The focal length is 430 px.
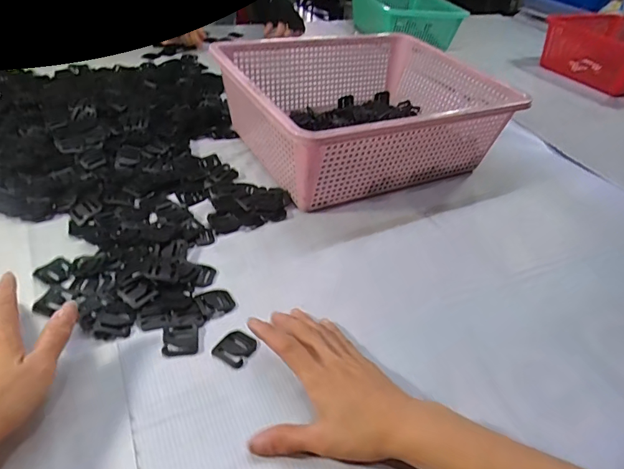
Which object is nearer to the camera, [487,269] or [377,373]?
[377,373]

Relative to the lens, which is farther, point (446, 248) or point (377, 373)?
point (446, 248)

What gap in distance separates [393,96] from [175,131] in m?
0.41

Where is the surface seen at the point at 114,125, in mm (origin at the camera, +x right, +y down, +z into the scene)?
(-282, -157, 620)

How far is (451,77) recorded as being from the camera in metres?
0.70

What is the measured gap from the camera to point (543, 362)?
399 mm

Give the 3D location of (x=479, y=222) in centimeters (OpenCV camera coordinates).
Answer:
(22.1, -1.6, 57.1)

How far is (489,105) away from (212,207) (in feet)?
1.44

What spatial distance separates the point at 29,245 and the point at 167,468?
11.72 inches

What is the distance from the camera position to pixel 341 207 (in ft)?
1.88

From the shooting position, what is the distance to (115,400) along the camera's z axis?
0.34 metres

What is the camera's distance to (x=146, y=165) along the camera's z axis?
1.894 ft

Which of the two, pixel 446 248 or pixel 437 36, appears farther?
pixel 437 36

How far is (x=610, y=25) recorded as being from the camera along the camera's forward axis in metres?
1.18

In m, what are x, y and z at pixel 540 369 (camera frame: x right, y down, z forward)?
(0.209, 0.123, 0.395)

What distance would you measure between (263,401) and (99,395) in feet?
0.43

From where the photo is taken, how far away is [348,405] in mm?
316

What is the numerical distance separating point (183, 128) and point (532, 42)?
998mm

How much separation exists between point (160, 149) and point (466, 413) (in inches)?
19.46

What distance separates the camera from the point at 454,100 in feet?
2.33

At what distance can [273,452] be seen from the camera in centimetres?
31.3

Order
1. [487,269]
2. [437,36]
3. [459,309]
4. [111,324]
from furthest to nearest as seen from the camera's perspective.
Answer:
[437,36]
[487,269]
[459,309]
[111,324]

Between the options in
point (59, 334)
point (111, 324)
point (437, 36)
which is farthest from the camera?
point (437, 36)
